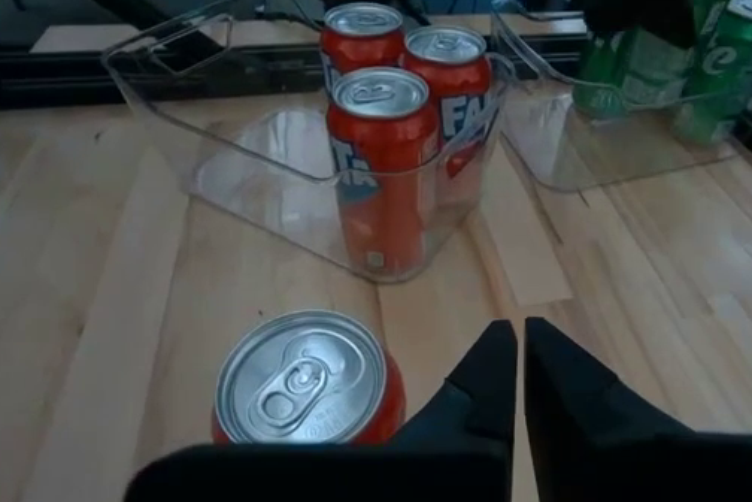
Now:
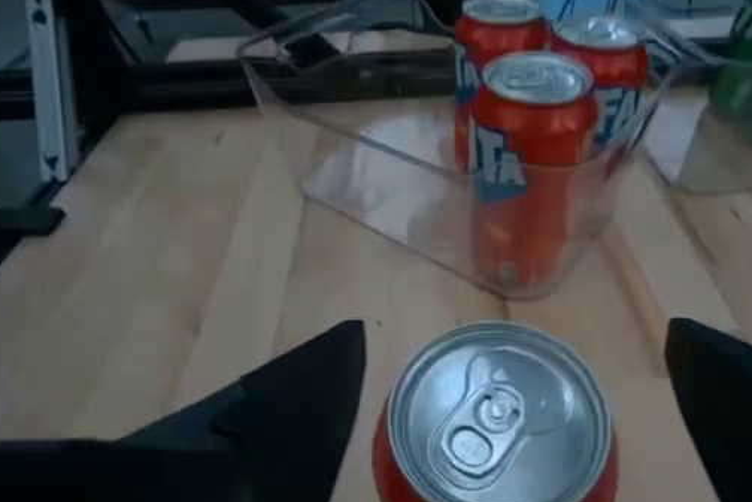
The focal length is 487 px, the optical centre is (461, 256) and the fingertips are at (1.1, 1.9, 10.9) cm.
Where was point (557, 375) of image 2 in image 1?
[354, 348]
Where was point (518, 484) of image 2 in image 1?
[314, 428]
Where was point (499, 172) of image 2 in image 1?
[352, 177]
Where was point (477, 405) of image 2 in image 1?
[287, 376]
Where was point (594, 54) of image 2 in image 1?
[439, 67]
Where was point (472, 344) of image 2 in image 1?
[290, 330]
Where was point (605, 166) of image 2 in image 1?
[445, 167]
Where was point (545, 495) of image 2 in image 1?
[333, 432]
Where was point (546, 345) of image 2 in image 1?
[349, 326]
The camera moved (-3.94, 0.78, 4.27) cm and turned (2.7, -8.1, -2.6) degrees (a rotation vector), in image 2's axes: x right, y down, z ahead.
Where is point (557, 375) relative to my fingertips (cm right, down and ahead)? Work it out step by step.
In image 1: (354, 348)
Lens distortion: small
Corrected for the turn = (354, 348) rotated by (-2.7, 8.1, 2.6) degrees = (419, 366)
Parallax in x = 419 - 557 = -138 px
Pixels from centre = 419 - 461 = -42 px
Depth = (focal length × move right - pixels from centre × move ahead) / parallax = (487 × (-3.94) - (-42) × 4.27) / (-138) = (-1918.78 - (-179.34)) / (-138) = -1739.44 / (-138) = 12.6 cm
Right of the camera = (x - centre x) × depth / focal length = (557 - 461) × 12.6 / 487 = 2.5 cm
Down from the camera = (y - centre y) × depth / focal length = (375 - 256) × 12.6 / 487 = 3.1 cm
Offset = (right, down, depth) - fingertips = (2.5, 3.1, 12.6) - (1.1, 1.9, 10.9) = (1.4, 1.2, 1.7) cm
Is that point where the fingertips would close? maybe
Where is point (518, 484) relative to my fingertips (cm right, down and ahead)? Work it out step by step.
In image 1: (314, 428)
Lens distortion: small
Corrected for the turn = (314, 428) rotated by (-2.7, 8.1, 2.6) degrees = (377, 443)
Parallax in x = 377 - 518 = -141 px
Pixels from centre = 377 - 461 = -84 px
Depth = (focal length × move right - pixels from centre × move ahead) / parallax = (487 × (-3.94) - (-84) × 4.27) / (-141) = (-1918.78 - (-358.68)) / (-141) = -1560.1 / (-141) = 11.1 cm
Right of the camera = (x - centre x) × depth / focal length = (518 - 461) × 11.1 / 487 = 1.3 cm
Down from the camera = (y - centre y) × depth / focal length = (484 - 256) × 11.1 / 487 = 5.2 cm
Offset = (right, down, depth) - fingertips = (1.3, 5.2, 11.1) - (1.1, 1.9, 10.9) = (0.2, 3.3, 0.2) cm
Is that point where the fingertips would close? no
